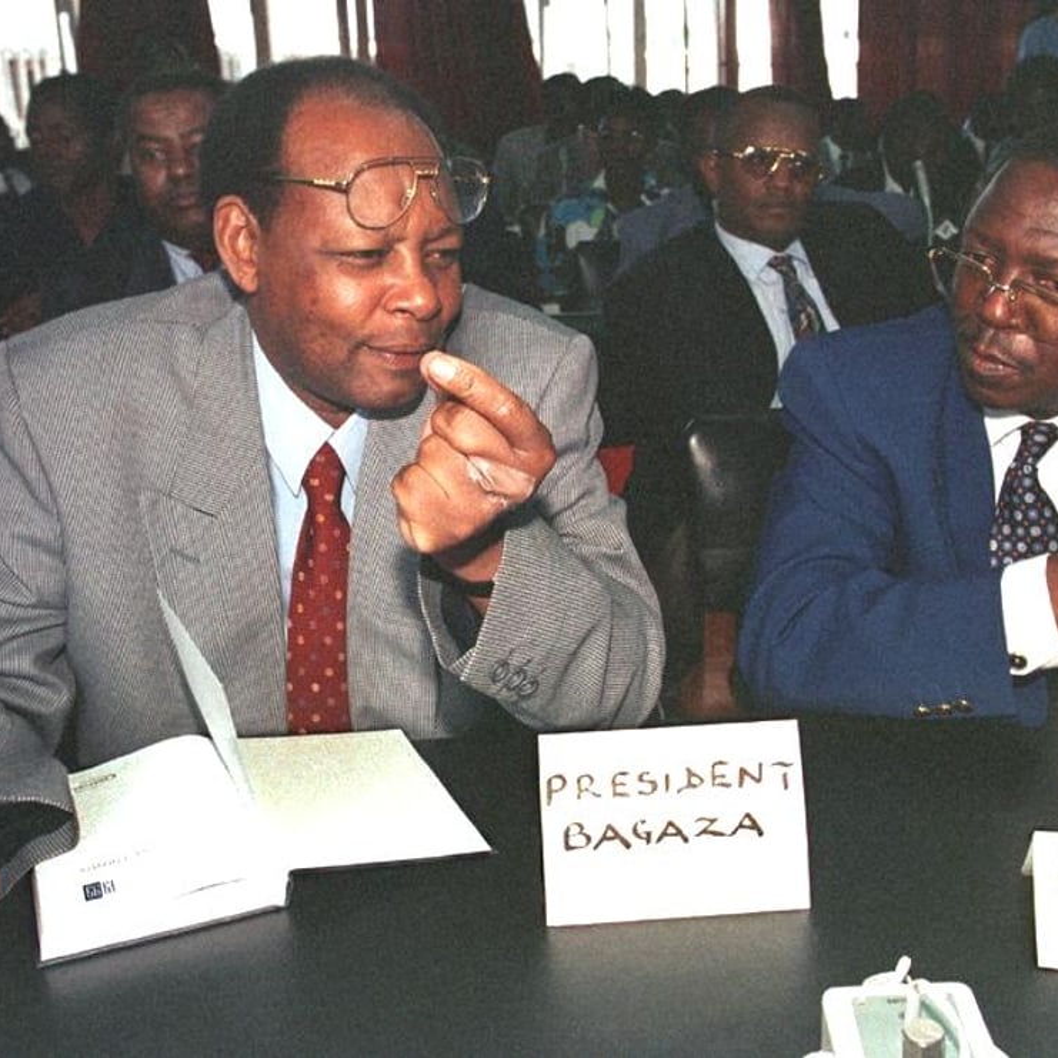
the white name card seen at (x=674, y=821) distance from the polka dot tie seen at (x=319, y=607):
0.6 m
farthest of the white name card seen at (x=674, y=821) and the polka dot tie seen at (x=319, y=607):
the polka dot tie
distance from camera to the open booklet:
1.6 m
